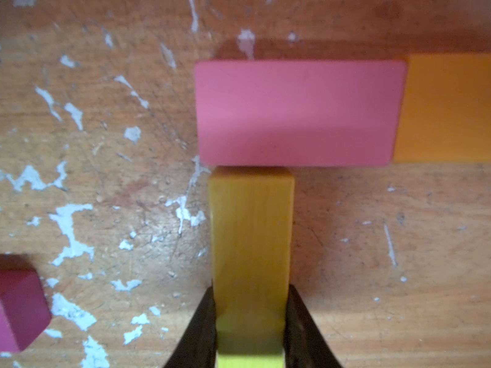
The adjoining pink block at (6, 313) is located 0.103 meters from the end effector's fingertips.
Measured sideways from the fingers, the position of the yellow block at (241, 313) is 0.004 meters to the left.
